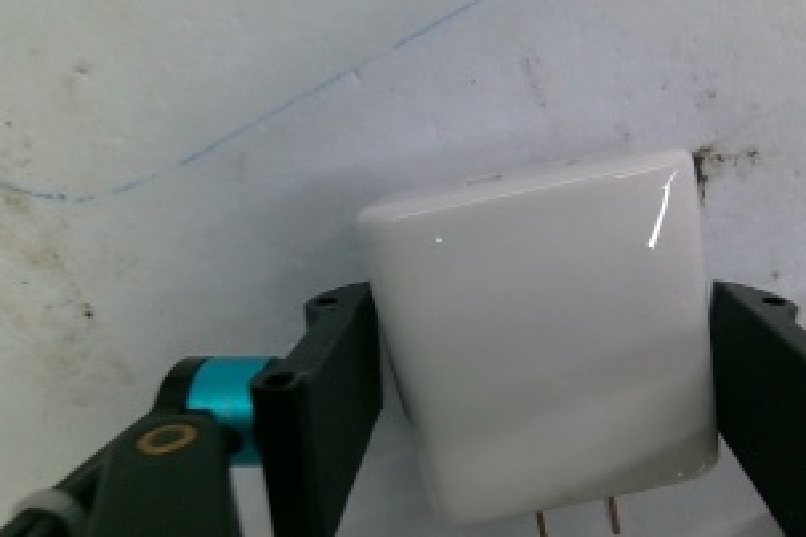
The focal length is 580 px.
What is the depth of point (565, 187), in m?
0.079
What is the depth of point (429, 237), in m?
0.080
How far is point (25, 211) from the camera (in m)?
0.097
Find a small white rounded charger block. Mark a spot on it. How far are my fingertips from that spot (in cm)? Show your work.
Where the fingertips would meet: at (544, 352), depth ≈ 11.2 cm
Small white rounded charger block: at (536, 267), depth ≈ 8.1 cm
Forward = object depth - fingertip depth = 8.1 - 11.2 = -3.1 cm
Right of the fingertips ≈ -0.4 cm
Down from the fingertips ≈ -1.4 cm
Distance = √(forward² + right² + down²) = √((-3.1)² + (-0.4)² + (-1.4)²) = 3.4 cm
